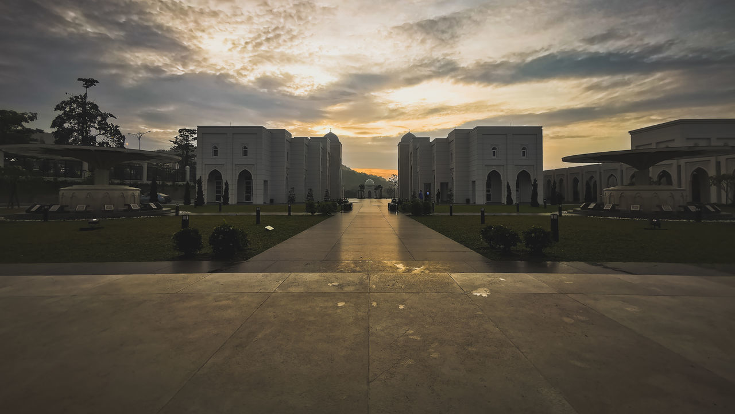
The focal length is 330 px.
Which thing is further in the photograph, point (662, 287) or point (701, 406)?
point (662, 287)

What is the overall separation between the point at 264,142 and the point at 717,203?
62355 mm

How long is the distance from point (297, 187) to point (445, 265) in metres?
57.3

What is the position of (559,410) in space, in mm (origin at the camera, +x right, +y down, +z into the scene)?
(1494, 1584, 2551)

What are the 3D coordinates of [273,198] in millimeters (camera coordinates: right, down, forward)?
(-16488, -1453, 57062)

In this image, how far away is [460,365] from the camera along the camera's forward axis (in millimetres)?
3205

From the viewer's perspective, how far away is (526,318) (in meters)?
4.44

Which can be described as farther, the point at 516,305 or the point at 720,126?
the point at 720,126

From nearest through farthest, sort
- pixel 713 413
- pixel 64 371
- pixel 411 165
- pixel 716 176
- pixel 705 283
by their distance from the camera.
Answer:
pixel 713 413 → pixel 64 371 → pixel 705 283 → pixel 716 176 → pixel 411 165

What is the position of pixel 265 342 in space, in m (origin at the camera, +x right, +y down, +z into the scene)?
(-1.14, 1.53, 3.67)

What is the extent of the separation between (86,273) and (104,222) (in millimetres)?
17044

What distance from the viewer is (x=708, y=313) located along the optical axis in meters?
4.57

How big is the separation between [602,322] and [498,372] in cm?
221

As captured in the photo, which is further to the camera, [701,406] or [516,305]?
[516,305]

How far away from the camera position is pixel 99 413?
2514 millimetres

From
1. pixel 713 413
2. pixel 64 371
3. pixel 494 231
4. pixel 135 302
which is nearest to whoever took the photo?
pixel 713 413

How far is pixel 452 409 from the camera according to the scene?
8.34 feet

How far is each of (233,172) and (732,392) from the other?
5648 centimetres

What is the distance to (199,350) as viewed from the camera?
3527 millimetres

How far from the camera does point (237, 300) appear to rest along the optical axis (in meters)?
5.22

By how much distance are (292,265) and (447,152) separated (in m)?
62.3

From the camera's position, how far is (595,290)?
229 inches

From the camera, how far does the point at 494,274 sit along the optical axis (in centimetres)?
696
